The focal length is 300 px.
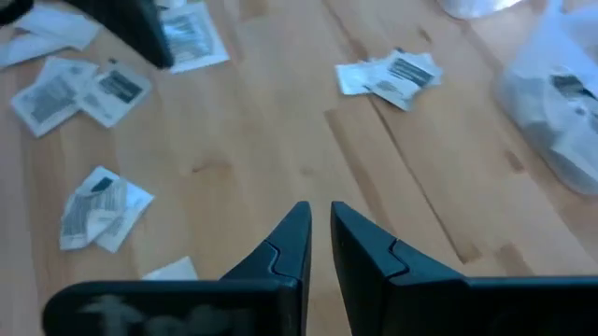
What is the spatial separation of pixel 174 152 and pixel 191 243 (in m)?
0.078

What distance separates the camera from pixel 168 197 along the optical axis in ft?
0.793

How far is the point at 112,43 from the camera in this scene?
30.1 cm

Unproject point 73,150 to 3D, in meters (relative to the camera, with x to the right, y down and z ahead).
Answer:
(-0.191, -0.013, 0.258)

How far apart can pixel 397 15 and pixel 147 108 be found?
259 millimetres

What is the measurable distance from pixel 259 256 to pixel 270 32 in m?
0.281

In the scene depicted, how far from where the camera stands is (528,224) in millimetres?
227

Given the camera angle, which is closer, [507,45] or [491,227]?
[491,227]

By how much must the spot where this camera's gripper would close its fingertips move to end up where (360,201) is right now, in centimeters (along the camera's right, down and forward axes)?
(3.9, 0.9, 12.8)

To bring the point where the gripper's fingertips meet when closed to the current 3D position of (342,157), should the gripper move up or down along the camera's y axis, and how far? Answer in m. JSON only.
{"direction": "up", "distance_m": 0.025}

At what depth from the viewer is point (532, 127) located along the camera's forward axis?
0.808ft

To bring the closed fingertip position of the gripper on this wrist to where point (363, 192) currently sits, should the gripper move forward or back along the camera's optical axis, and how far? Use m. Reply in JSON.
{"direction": "forward", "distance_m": 0.131}

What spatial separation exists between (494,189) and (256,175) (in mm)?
189

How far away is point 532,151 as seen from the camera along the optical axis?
0.815 ft

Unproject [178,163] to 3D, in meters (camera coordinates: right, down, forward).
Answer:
(-0.098, -0.002, 0.252)

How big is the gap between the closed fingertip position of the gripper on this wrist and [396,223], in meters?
0.139

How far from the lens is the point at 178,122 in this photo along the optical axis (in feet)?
0.874

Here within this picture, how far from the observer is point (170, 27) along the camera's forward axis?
30.7cm

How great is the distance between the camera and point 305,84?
10.95 inches

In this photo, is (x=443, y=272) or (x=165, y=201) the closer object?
(x=443, y=272)

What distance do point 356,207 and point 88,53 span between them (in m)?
0.295

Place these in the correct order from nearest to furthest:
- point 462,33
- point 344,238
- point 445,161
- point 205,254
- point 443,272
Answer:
point 443,272 < point 344,238 < point 205,254 < point 445,161 < point 462,33

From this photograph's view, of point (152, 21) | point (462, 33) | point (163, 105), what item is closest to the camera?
point (152, 21)

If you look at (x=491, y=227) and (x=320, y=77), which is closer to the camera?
(x=491, y=227)

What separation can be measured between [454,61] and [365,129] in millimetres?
114

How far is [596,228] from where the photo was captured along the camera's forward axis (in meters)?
0.225

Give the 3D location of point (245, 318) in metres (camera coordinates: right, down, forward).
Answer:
(-0.006, 0.017, 0.034)
